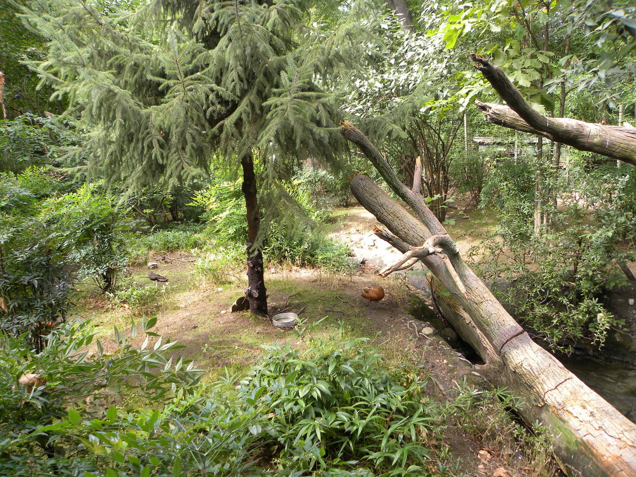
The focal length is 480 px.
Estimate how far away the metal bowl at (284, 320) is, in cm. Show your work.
Opposite edges: (272, 319), (297, 318)
Physical span ≈ 32.5 cm
Apparent span = √((297 - 272)² + (319 - 318)²) = 25 px
Distance from the camera = focal length · physical span / apparent span = 480 · 32.5 / 25 = 624.0 cm
